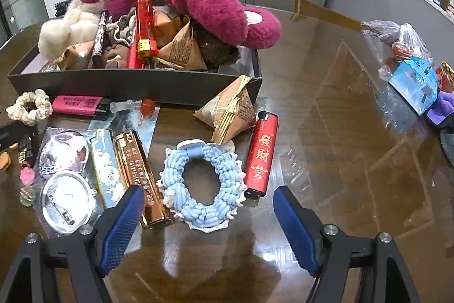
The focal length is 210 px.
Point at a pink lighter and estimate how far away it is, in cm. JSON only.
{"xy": [76, 105], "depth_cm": 18.2}
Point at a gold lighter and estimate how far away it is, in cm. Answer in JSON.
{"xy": [141, 177], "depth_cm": 14.1}
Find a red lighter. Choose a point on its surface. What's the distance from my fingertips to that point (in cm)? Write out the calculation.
Where the fingertips would meet: pixel (209, 187), depth ≈ 12.9 cm
Red lighter: pixel (261, 156), depth ≈ 15.9 cm
Ahead = object depth - fingertip depth = 15.9 - 12.9 = 3.0 cm
Right of the fingertips ≈ 4.1 cm
Down from the fingertips ≈ -1.6 cm
Straight-line distance = sqrt(ahead^2 + right^2 + down^2) = sqrt(3.0^2 + 4.1^2 + (-1.6)^2) = 5.3 cm
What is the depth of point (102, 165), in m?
0.144
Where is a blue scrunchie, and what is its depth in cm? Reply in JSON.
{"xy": [203, 182], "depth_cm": 15.8}
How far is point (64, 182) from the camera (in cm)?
13.4
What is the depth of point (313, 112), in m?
0.210
